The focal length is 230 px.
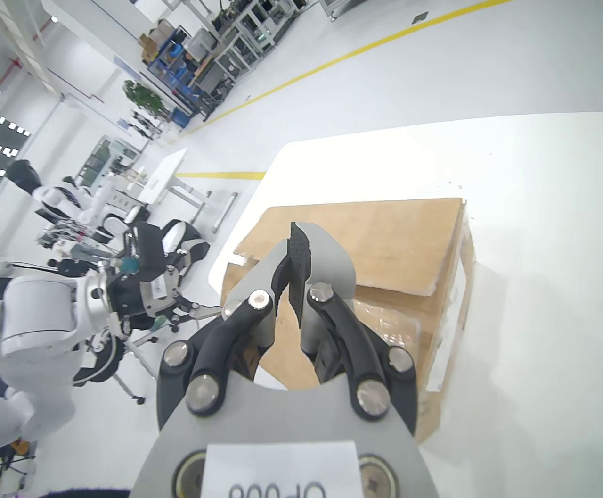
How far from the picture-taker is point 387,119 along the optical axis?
144.2cm

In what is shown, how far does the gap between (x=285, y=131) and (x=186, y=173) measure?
2.310m

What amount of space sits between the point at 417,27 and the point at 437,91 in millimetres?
907

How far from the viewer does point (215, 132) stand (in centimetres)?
382.9

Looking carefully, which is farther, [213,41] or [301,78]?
[213,41]

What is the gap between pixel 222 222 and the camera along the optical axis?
2254 millimetres

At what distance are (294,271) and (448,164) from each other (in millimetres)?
442

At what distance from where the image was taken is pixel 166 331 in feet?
6.432

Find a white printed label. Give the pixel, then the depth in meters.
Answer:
(277,471), 0.045 meters

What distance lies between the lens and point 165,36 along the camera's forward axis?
378.0 cm

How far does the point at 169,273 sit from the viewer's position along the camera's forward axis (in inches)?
13.63

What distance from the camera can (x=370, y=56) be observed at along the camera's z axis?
1.890m

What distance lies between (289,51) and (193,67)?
1.934m

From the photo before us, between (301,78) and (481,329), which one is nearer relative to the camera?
(481,329)

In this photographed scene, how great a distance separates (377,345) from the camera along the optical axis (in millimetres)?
74

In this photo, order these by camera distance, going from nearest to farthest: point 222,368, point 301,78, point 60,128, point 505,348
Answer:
1. point 222,368
2. point 505,348
3. point 301,78
4. point 60,128

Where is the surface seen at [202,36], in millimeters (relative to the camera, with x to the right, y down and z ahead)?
(-1575, -3622, 3722)

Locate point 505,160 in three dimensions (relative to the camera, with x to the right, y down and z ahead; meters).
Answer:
(0.346, -0.136, 0.341)
